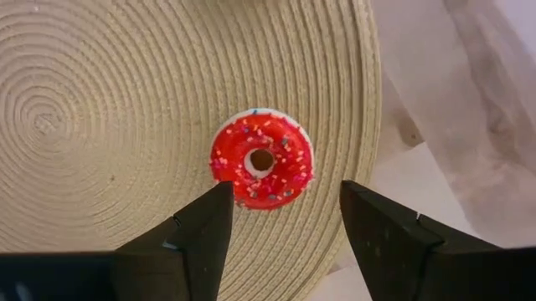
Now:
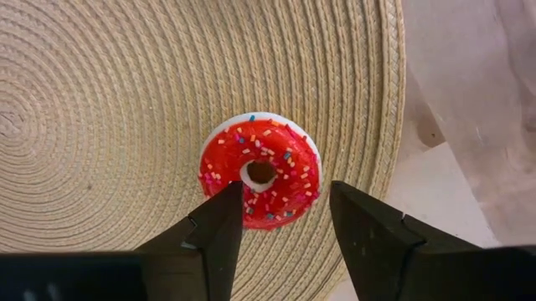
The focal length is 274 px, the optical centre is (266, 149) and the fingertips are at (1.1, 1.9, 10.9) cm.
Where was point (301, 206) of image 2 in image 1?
[298, 186]
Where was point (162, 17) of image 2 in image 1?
[180, 33]
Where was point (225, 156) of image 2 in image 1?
[232, 144]
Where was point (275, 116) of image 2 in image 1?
[274, 111]
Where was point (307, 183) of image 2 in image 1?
[302, 165]
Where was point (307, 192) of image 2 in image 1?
[302, 173]
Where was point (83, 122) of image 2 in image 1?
[110, 121]
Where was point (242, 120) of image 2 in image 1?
[246, 114]
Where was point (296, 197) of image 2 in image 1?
[293, 178]
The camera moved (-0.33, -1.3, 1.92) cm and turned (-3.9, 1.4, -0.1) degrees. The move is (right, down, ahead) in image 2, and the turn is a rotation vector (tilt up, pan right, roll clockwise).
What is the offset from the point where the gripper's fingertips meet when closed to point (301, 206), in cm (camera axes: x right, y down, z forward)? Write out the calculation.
Match in image 1: (298, 186)
Lens distortion: small
With the camera's turn undone = (298, 186) rotated by (3.9, -1.4, 0.1) degrees = (291, 167)
Shift in y = 167 − 206 = -39 px
Pixels from centre = 167 − 149 = 18 px
Depth = (focal length × move down − pixels from centre × move ahead) / shift = (274 × (-1.3) − 18 × 1.92) / (-39) = (-356.2 − 34.56) / (-39) = -390.76 / (-39) = 10.0 cm
Right of the camera = (x − centre x) × depth / focal length = (301 − 266) × 10.0 / 274 = 1.3 cm
Down from the camera = (y − centre y) × depth / focal length = (206 − 149) × 10.0 / 274 = 2.1 cm
From the fingertips = (right, down, depth) − fingertips = (1.3, 2.1, 10.0) − (1.1, 1.9, 10.9) = (0.2, 0.2, -0.9) cm
Between the fingers? yes
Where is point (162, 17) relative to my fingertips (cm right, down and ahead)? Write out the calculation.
Match in image 1: (180, 33)
Lens distortion: small
With the camera's turn undone = (180, 33) rotated by (3.9, -1.4, 0.1) degrees = (170, 9)
Shift in x = 170 − 162 = 8 px, too small to triangulate
Estimated depth ≈ 11.0 cm
Right of the camera = (x − centre x) × depth / focal length = (162 − 266) × 11.0 / 274 = -4.2 cm
Down from the camera = (y − centre y) × depth / focal length = (17 − 149) × 11.0 / 274 = -5.3 cm
From the fingertips = (right, down, depth) − fingertips = (-4.2, -5.3, 11.0) − (1.1, 1.9, 10.9) = (-5.3, -7.2, 0.1) cm
Between the fingers? no
